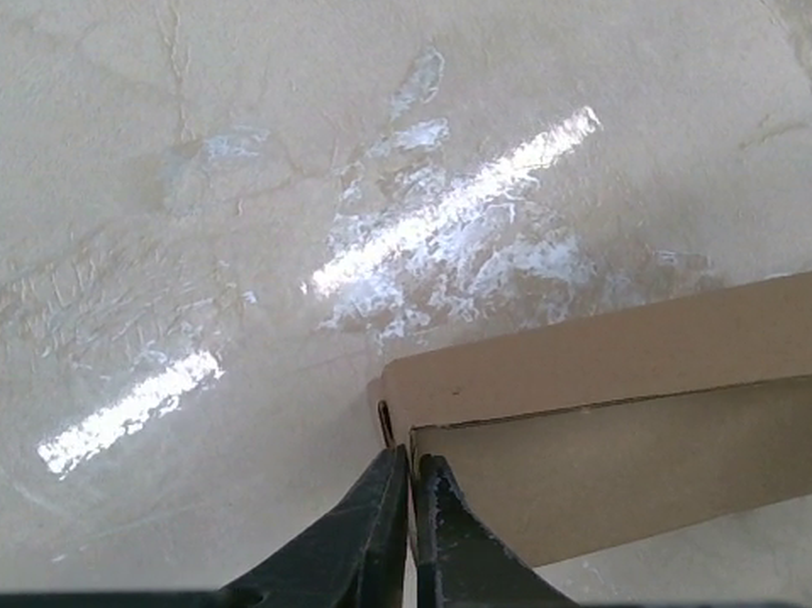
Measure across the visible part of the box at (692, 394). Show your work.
Physical size ≈ 6.1 cm
Edge pixels: (673, 302), (719, 514)
Size in the image = sqrt((719 - 673)^2 + (514 - 302)^2) = 217 px
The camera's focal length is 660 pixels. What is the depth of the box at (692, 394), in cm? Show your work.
Depth = focal length * physical size / size in the image = 660 * 6.1 / 217 = 18.6 cm
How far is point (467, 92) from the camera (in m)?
0.260
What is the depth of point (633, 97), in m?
0.270
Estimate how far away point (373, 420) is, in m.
0.258
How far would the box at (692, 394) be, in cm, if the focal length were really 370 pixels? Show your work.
Depth = focal length * physical size / size in the image = 370 * 6.1 / 217 = 10.4 cm
